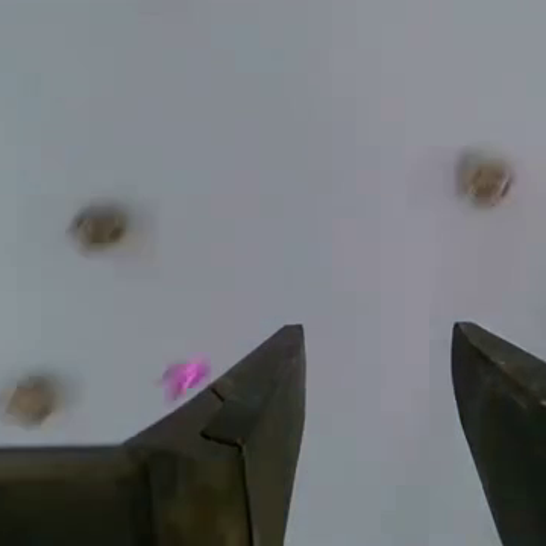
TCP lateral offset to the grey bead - left: 113 millimeters
